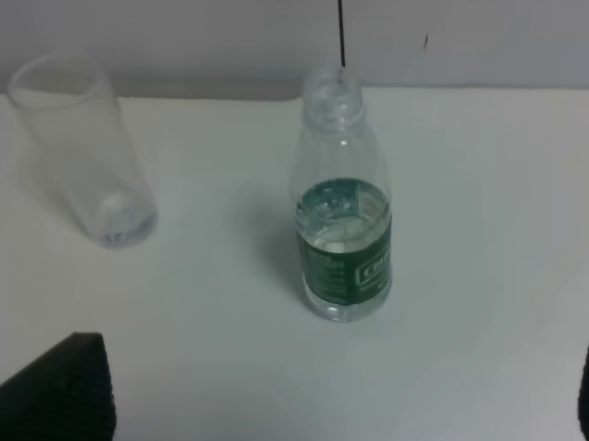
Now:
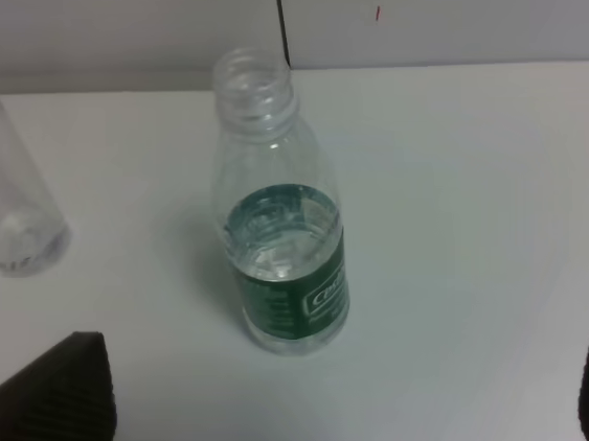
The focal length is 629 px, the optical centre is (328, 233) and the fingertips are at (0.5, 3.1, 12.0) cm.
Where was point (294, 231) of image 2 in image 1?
[348, 218]
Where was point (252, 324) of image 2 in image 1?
[310, 291]
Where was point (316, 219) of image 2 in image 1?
[368, 209]
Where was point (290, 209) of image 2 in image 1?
[347, 199]
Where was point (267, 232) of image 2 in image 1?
[327, 218]
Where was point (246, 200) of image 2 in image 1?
[318, 185]
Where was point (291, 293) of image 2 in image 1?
[347, 263]
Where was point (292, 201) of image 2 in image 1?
[350, 193]
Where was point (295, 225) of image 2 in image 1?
[350, 213]
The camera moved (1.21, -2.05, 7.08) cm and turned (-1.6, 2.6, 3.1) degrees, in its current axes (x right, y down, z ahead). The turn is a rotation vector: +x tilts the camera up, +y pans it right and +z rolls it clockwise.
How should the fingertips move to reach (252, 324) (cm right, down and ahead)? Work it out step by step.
Same point in image 1: (310, 291)
Lens distortion: small
With the camera's turn undone = (310, 291) rotated by (1.6, -2.6, -3.1) degrees = (284, 275)
Shift in y = 275 - 324 = -49 px
Pixels from centre = 275 - 233 = 42 px
Depth = (focal length × move down - pixels from centre × move ahead) / shift = (629 × (-2.05) - 42 × 7.08) / (-49) = (-1289.45 - 297.36) / (-49) = -1586.81 / (-49) = 32.4 cm
Right of the camera = (x - centre x) × depth / focal length = (252 - 328) × 32.4 / 629 = -3.9 cm
Down from the camera = (y - centre y) × depth / focal length = (324 - 233) × 32.4 / 629 = 4.7 cm
From the fingertips = (right, down, depth) - fingertips = (-3.9, 4.7, 32.4) - (0.5, 3.1, 12.0) = (-4.4, 1.6, 20.4) cm
Between the fingers? no
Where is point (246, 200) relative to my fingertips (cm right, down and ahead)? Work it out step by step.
Same point in image 1: (318, 185)
Lens distortion: small
With the camera's turn undone = (318, 185) rotated by (1.6, -2.6, -3.1) degrees = (286, 169)
Shift in x = 286 - 246 = 40 px
Pixels from centre = 286 - 328 = -42 px
Depth = (focal length × move right - pixels from centre × move ahead) / shift = (629 × 1.21 - (-42) × 7.08) / 40 = (761.09 - (-297.36)) / 40 = 1058.45 / 40 = 26.5 cm
Right of the camera = (x - centre x) × depth / focal length = (246 - 328) × 26.5 / 629 = -3.5 cm
Down from the camera = (y - centre y) × depth / focal length = (200 - 233) × 26.5 / 629 = -1.4 cm
From the fingertips = (right, down, depth) - fingertips = (-3.5, -1.4, 26.5) - (0.5, 3.1, 12.0) = (-4.0, -4.5, 14.5) cm
Between the fingers? no
